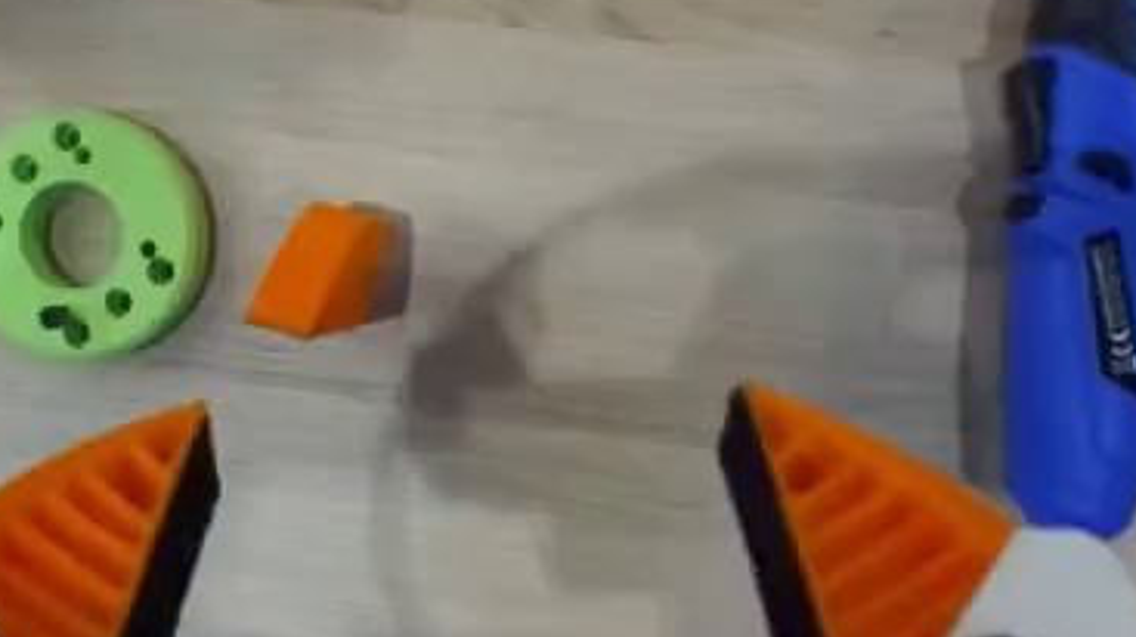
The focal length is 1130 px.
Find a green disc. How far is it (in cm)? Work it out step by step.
Pixel: (60, 153)
Opposite edges: (85, 112), (85, 357)
Size in pixels = 357 - 112 = 245 px
Real size ≈ 8.6 cm
Depth = focal length · real size / size in pixels = 1130 · 8.6 / 245 = 39.7 cm
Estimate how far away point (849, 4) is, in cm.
38.5
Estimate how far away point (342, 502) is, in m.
0.415
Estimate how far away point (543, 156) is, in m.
0.399
